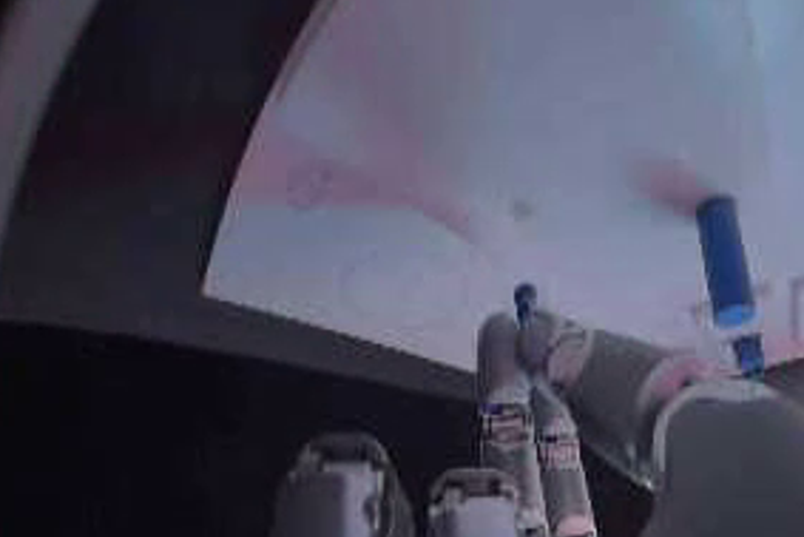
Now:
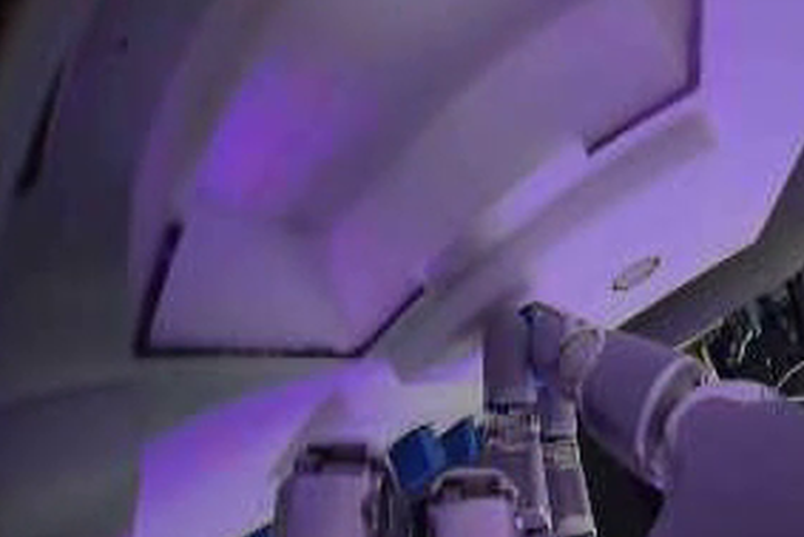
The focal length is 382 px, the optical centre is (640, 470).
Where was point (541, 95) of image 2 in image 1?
out of view
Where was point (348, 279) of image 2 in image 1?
out of view
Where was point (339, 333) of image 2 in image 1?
out of view
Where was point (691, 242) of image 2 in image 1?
out of view
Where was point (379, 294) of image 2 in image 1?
out of view
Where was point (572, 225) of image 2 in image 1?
out of view
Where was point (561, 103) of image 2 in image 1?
out of view
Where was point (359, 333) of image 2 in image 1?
out of view
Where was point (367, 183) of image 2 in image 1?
out of view
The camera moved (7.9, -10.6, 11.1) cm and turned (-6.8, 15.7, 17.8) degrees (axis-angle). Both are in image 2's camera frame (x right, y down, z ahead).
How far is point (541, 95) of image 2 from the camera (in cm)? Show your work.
Same point in image 1: out of view, so can't triangulate
Depth ≈ 3.5 cm
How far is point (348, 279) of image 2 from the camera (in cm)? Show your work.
Same point in image 1: out of view, so can't triangulate
Depth ≈ 4.0 cm
